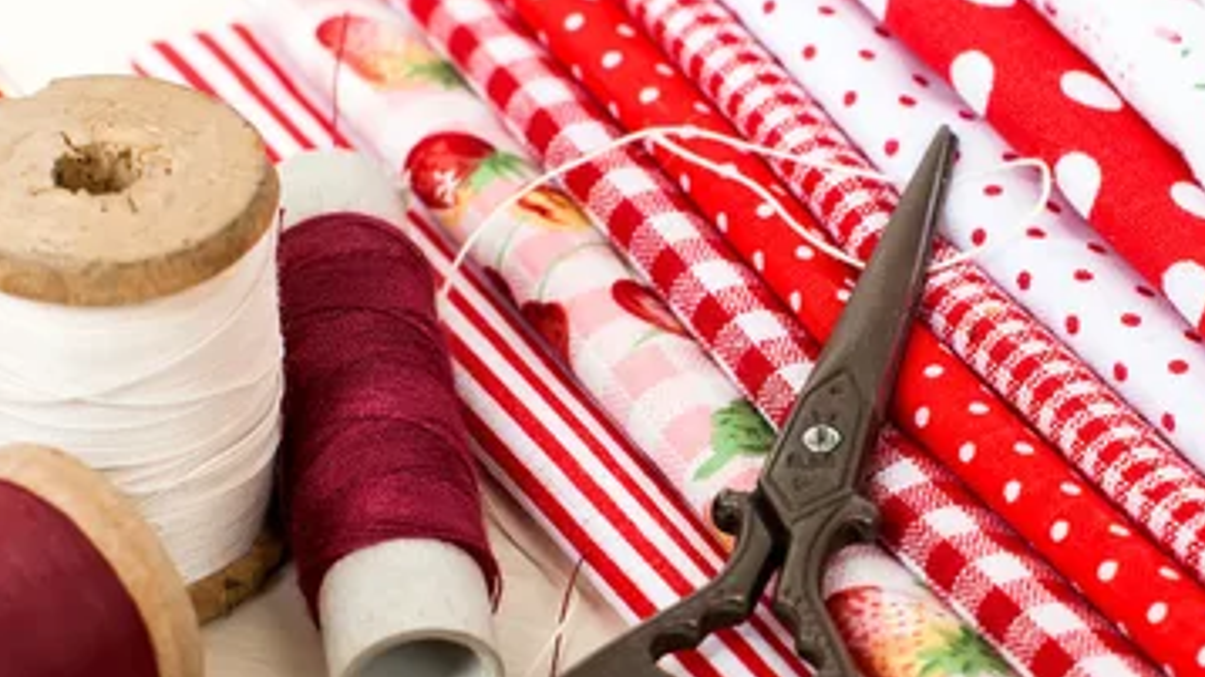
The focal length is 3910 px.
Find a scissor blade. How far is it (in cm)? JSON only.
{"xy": [880, 304], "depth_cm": 41.3}
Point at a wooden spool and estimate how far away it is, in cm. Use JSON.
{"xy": [106, 213], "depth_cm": 38.2}
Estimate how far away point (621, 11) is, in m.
0.47
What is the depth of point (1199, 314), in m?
0.41
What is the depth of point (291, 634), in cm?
41.4
